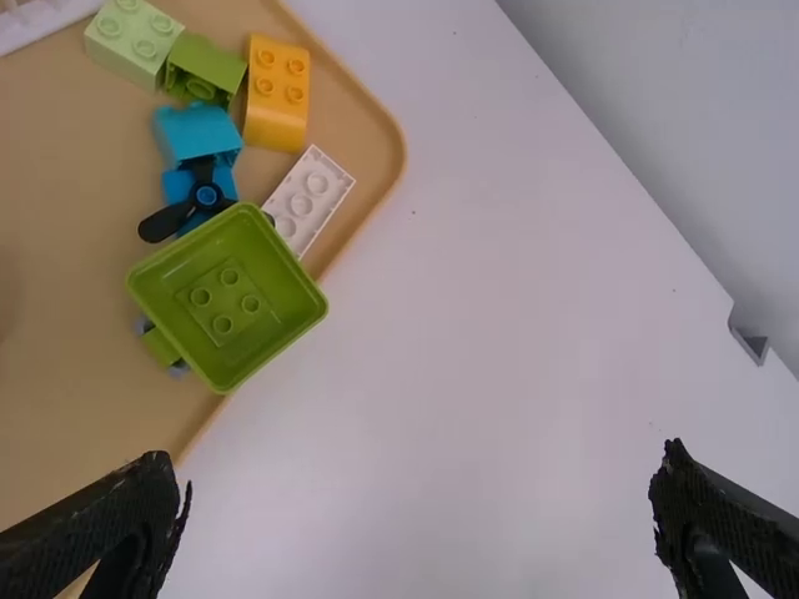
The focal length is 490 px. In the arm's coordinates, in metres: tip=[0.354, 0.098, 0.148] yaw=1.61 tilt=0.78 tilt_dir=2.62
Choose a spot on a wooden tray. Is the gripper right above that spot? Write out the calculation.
Wooden tray: at (88, 402)
Going straight down, the gripper lands at: (250, 429)
Gap right in the picture: about -0.074 m
Gap up in the picture: about 0.014 m
Picture right, in the arm's axes = (cos(yaw), sin(yaw)) = (cos(1.61), sin(1.61)) = (-0.039, 0.999)
Picture up, in the arm's axes = (-sin(yaw), cos(yaw)) = (-0.999, -0.039)
Move = gap right * picture right + gap up * picture up = -0.074 * (-0.039, 0.999) + 0.014 * (-0.999, -0.039) = (-0.011, -0.074) m
Goal = tip + move = (0.354, 0.098) + (-0.011, -0.074) = (0.343, 0.024) m
Distance to move = sqrt((-0.011)^2 + (-0.074)^2) = 0.075 m
Lined up (within 0.02 m)? 0.075 >= 0.02, so no
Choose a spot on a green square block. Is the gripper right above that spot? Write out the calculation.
Green square block: at (206, 74)
Going straight down, the gripper lands at: (250, 429)
Gap right in the picture: about -0.036 m
Gap up in the picture: about 0.169 m
Picture right, in the arm's axes = (cos(yaw), sin(yaw)) = (cos(1.61), sin(1.61)) = (-0.039, 0.999)
Picture up, in the arm's axes = (-sin(yaw), cos(yaw)) = (-0.999, -0.039)
Move = gap right * picture right + gap up * picture up = -0.036 * (-0.039, 0.999) + 0.169 * (-0.999, -0.039) = (-0.167, -0.043) m
Goal = tip + move = (0.354, 0.098) + (-0.167, -0.043) = (0.187, 0.055) m
Distance to move = sqrt((-0.167)^2 + (-0.043)^2) = 0.172 m
Lined up (within 0.02 m)? 0.172 >= 0.02, so no
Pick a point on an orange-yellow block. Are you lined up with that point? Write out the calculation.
Orange-yellow block: at (279, 84)
Going straight down, the gripper lands at: (250, 429)
Gap right in the picture: about 0.000 m
Gap up in the picture: about 0.181 m
Picture right, in the arm's axes = (cos(yaw), sin(yaw)) = (cos(1.61), sin(1.61)) = (-0.039, 0.999)
Picture up, in the arm's axes = (-sin(yaw), cos(yaw)) = (-0.999, -0.039)
Move = gap right * picture right + gap up * picture up = 0.000 * (-0.039, 0.999) + 0.181 * (-0.999, -0.039) = (-0.181, -0.007) m
Goal = tip + move = (0.354, 0.098) + (-0.181, -0.007) = (0.173, 0.091) m
Distance to move = sqrt((-0.181)^2 + (-0.007)^2) = 0.181 m
Lined up (within 0.02 m)? 0.181 >= 0.02, so no
